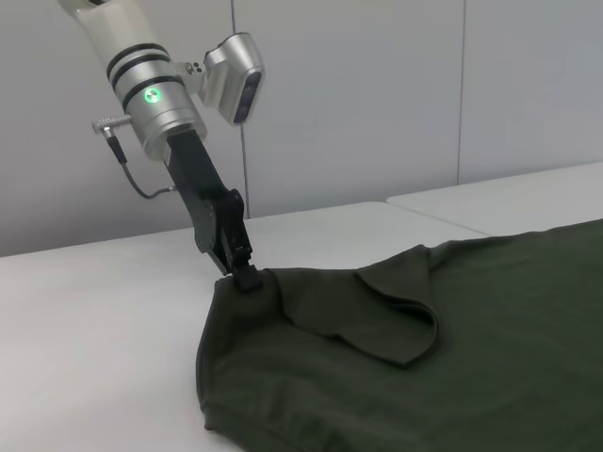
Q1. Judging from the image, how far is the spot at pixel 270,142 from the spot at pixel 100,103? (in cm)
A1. 25.5

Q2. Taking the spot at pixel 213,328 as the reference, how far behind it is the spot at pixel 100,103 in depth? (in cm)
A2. 32.8

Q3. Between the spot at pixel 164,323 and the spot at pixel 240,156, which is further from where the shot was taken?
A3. spot at pixel 240,156

